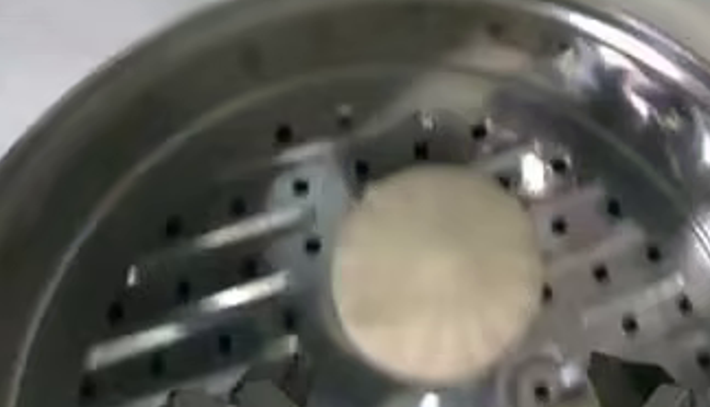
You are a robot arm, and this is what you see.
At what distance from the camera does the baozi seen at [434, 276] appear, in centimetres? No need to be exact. Looks like 24 centimetres.
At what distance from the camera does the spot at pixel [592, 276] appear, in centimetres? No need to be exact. Looks like 27 centimetres.
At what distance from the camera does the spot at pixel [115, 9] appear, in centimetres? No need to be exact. Looks like 44 centimetres.
